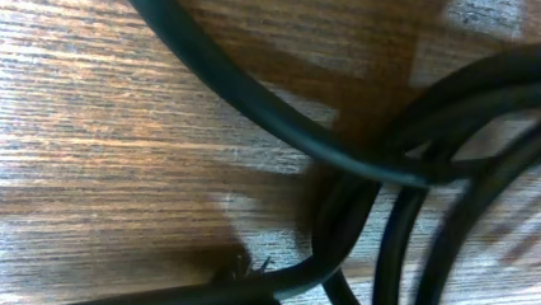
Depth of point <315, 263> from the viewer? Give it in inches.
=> About 3.6 in.
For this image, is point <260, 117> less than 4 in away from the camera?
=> Yes.
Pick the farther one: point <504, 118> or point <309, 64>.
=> Point <504, 118>.
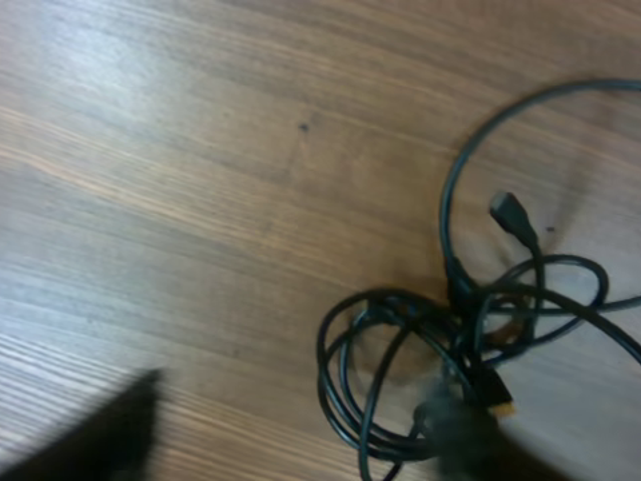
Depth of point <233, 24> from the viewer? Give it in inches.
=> About 10.3 in.
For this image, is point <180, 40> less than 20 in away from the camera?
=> Yes.
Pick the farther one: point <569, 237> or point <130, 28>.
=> Point <569, 237>.
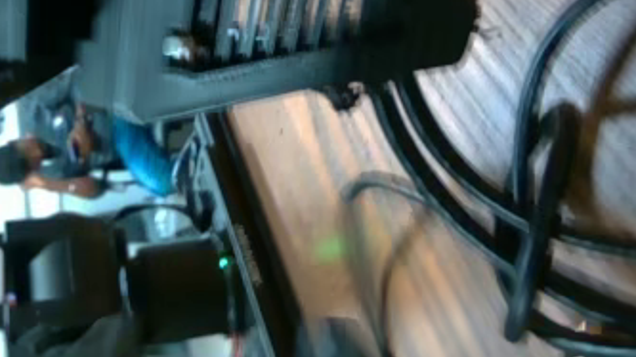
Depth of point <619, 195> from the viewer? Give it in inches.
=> About 6.8 in.
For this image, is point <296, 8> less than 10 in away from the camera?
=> Yes.
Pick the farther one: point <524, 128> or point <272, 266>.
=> Point <272, 266>.
